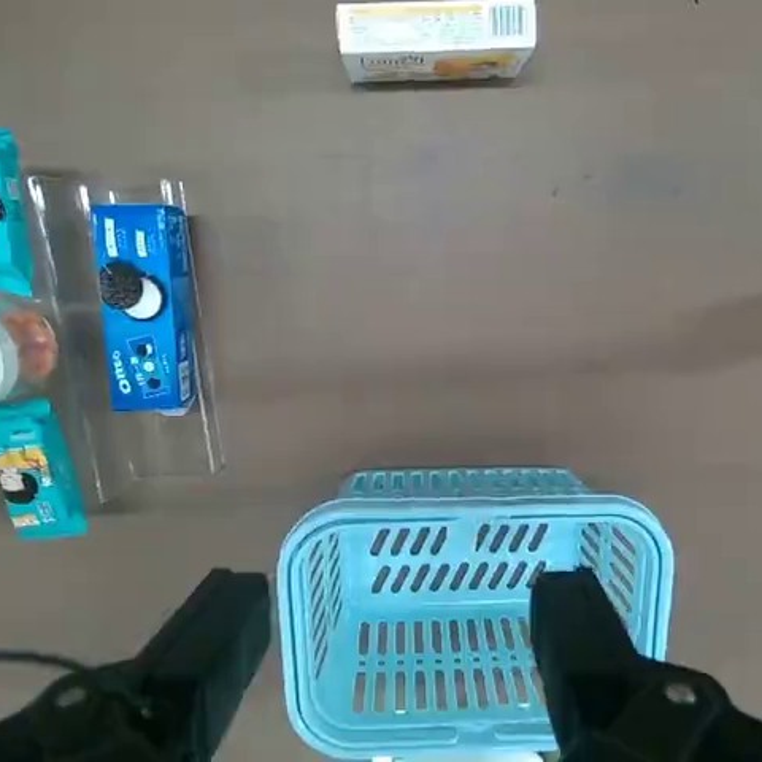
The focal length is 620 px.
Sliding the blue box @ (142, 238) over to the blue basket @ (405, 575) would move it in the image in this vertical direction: down.
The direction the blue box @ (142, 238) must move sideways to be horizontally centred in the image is right.
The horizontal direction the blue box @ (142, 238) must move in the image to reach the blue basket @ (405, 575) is right.
